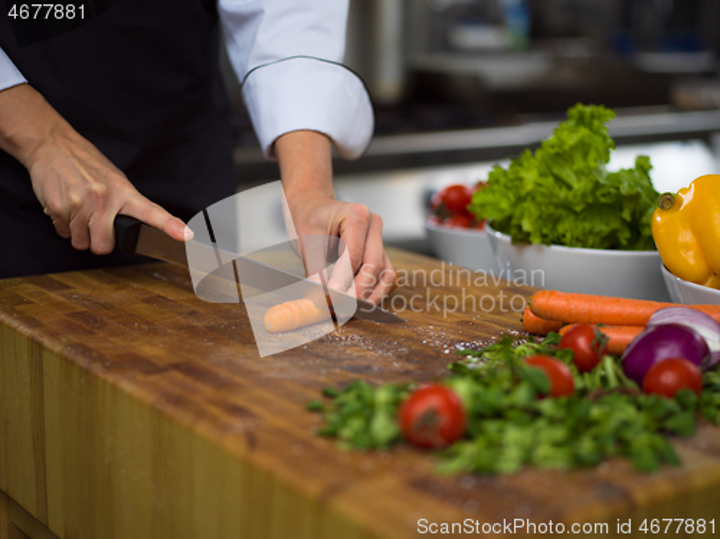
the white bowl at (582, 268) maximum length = 0.18 metres.
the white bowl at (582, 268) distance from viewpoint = 1.15 metres.
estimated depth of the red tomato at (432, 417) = 0.78 metres.
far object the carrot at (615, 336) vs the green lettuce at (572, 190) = The green lettuce.
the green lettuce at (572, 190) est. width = 0.19 metres.
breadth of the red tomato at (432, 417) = 0.04 metres.
